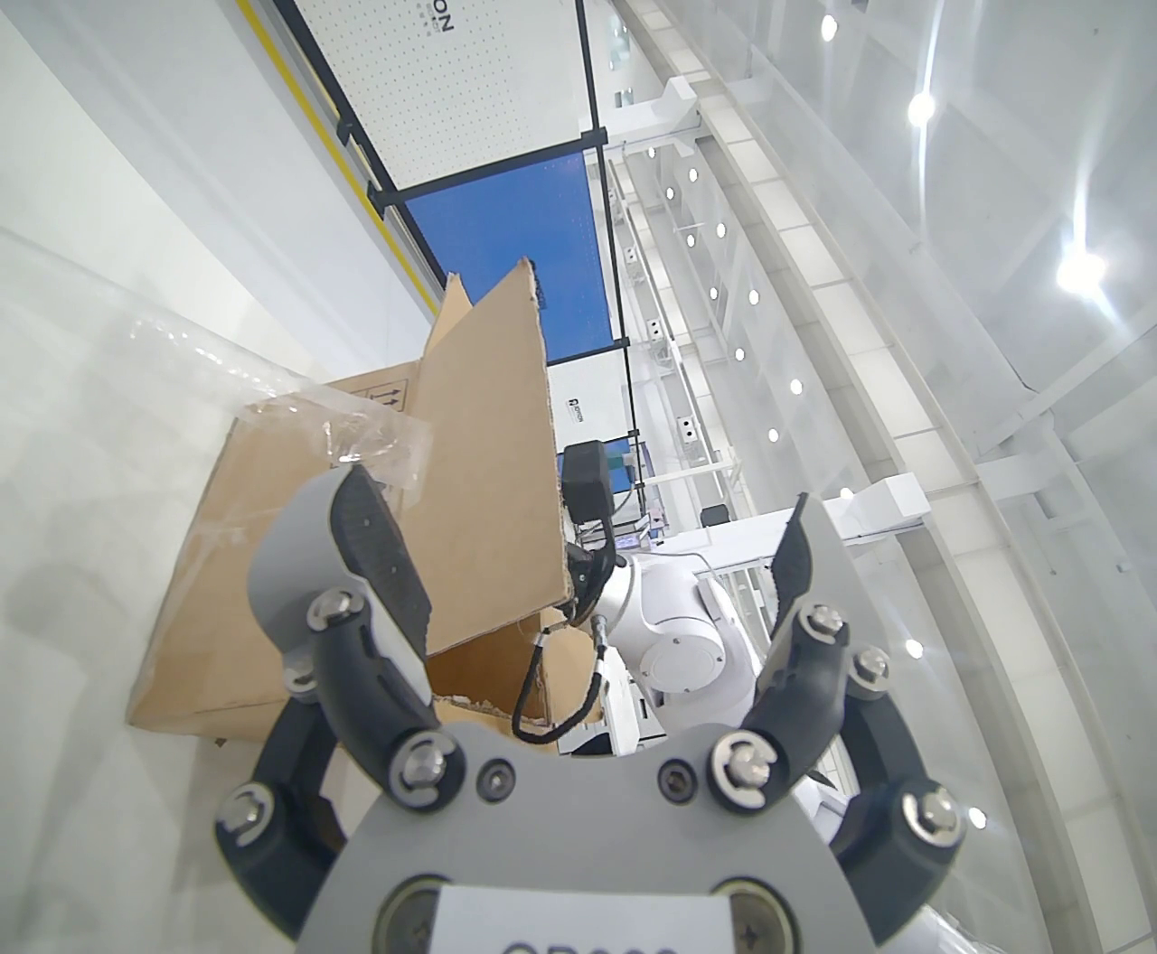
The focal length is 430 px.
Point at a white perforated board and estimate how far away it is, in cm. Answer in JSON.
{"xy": [447, 88], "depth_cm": 171.0}
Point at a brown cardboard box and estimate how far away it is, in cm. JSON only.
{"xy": [484, 521], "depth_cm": 21.7}
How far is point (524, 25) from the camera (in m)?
1.567
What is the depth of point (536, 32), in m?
1.593
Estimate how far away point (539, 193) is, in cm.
217.0
